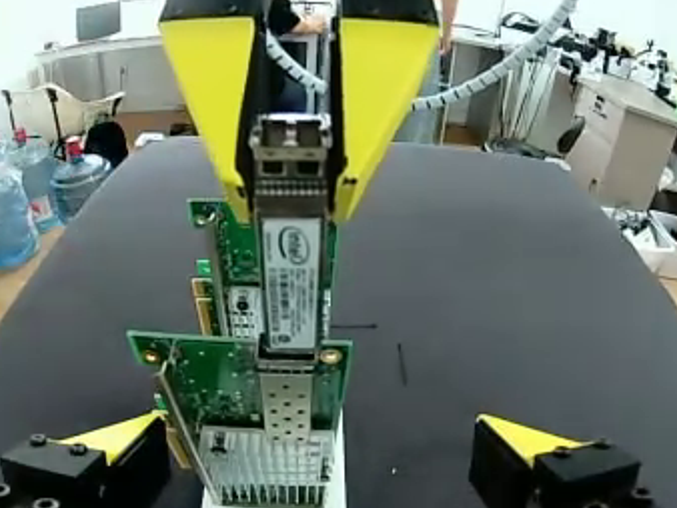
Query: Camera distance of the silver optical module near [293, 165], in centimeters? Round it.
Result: about 9 cm
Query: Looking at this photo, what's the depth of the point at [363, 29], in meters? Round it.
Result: about 0.11 m
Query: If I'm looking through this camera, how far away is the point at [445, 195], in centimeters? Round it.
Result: about 50 cm
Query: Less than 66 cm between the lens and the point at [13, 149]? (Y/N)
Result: N
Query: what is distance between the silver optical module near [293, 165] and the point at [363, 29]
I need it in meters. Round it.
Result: about 0.05 m
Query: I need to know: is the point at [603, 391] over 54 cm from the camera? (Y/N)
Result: N
